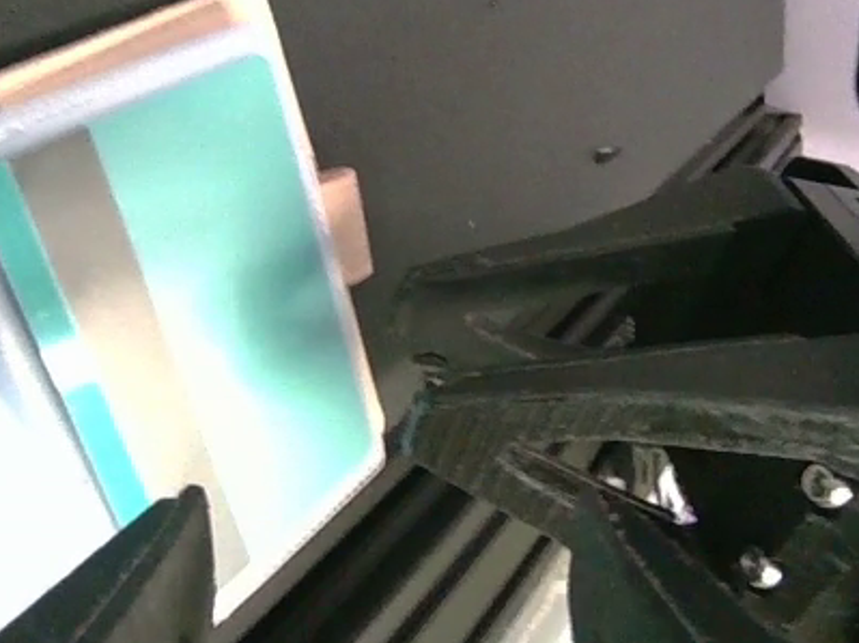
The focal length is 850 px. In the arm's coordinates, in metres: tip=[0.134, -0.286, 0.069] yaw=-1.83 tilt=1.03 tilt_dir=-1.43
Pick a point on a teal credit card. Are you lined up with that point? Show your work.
Teal credit card: pixel (158, 235)
Spot straight below the gripper: (88, 450)
Offset right in the image: about 0.013 m
Offset up in the image: about 0.031 m
Image right, in the arm's axes = (cos(yaw), sin(yaw)) = (cos(-1.83), sin(-1.83)) = (-0.256, -0.967)
Image up, in the arm's axes = (-sin(yaw), cos(yaw)) = (0.967, -0.256)
Move = offset right * image right + offset up * image up = 0.013 * (-0.256, -0.967) + 0.031 * (0.967, -0.256) = (0.027, -0.021) m
Goal = tip + move = (0.134, -0.286) + (0.027, -0.021) = (0.161, -0.307) m
Distance to move = sqrt(0.027^2 + (-0.021)^2) = 0.034 m
Lined up (within 0.02 m)? 0.034 >= 0.02, so no
